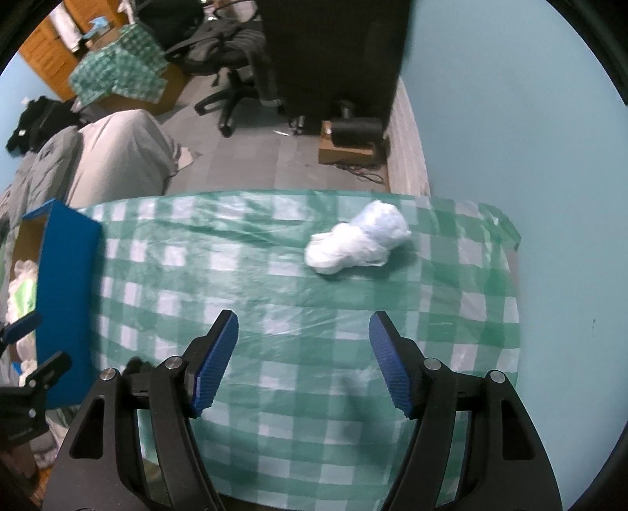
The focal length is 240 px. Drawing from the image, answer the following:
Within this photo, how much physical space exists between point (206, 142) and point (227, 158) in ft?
0.697

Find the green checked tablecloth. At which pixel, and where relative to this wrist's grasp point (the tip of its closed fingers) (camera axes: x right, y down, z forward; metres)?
[275, 283], offset (-0.030, -0.008, 0.111)

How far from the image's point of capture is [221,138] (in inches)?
46.32

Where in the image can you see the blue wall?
[510,118]

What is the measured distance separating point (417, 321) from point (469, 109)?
1.228 ft

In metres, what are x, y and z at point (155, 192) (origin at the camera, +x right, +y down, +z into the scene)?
(-0.779, -0.329, 1.065)

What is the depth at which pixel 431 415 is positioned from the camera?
50 mm

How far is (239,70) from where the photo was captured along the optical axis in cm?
112.7

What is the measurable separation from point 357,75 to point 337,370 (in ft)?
3.018

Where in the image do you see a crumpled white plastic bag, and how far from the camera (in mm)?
(357, 243), 198 mm

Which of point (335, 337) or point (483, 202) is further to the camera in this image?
point (483, 202)

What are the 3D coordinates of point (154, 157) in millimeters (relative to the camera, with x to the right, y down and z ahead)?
(-763, -495, 992)

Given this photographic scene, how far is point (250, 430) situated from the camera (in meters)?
0.204

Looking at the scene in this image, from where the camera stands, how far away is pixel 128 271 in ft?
0.875

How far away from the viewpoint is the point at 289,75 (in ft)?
2.379

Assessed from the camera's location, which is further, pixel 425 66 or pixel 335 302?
pixel 425 66

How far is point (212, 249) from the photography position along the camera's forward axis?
0.845 ft

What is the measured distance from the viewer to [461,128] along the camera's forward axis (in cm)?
33.8

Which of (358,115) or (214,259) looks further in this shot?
(358,115)

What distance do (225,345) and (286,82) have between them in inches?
38.19
